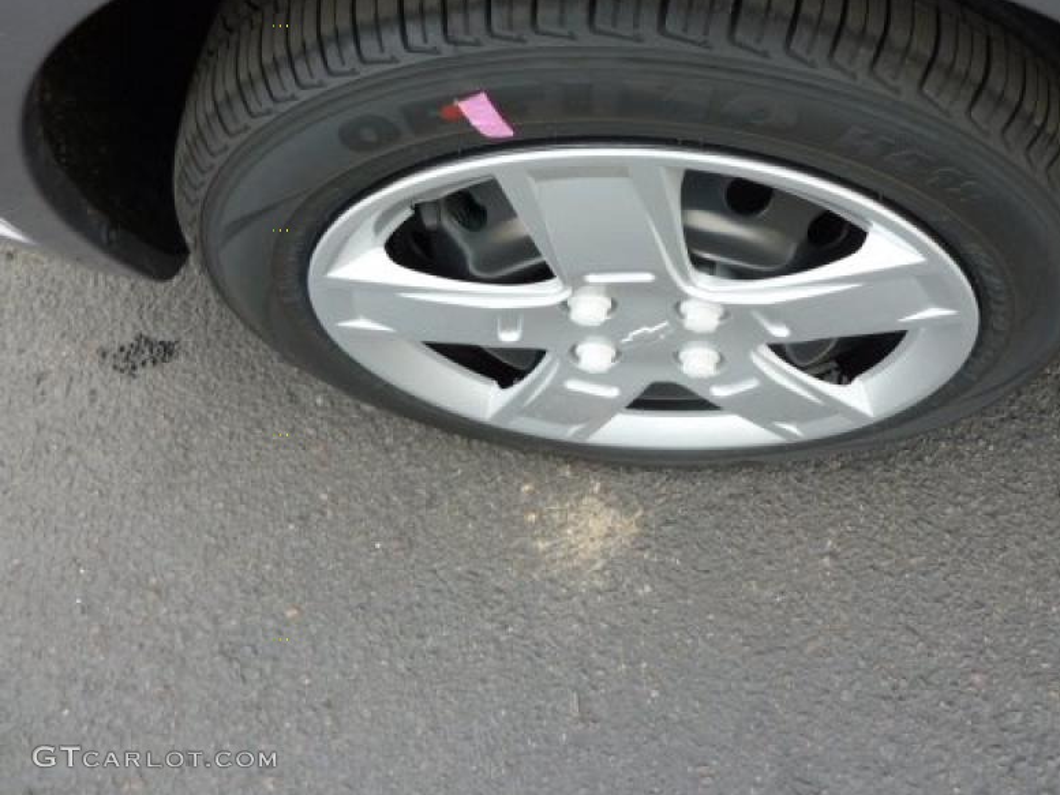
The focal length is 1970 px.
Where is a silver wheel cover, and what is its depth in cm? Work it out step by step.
Location: (644, 303)
Opposite edges: (308, 281), (974, 332)
Size in pixels = sqrt((974 - 308)**2 + (332 - 281)**2) = 668 px
Physical size ~ 42.5 cm
Distance = focal length * physical size / size in pixels = 1970 * 42.5 / 668 = 125.3 cm
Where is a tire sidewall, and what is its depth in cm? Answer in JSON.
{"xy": [648, 109], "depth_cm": 107.4}
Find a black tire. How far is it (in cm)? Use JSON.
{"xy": [643, 82], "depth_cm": 105.9}
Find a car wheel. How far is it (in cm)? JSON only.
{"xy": [643, 186], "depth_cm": 113.1}
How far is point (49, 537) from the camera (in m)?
1.449
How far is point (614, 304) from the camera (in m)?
1.247
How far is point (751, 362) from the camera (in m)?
1.305
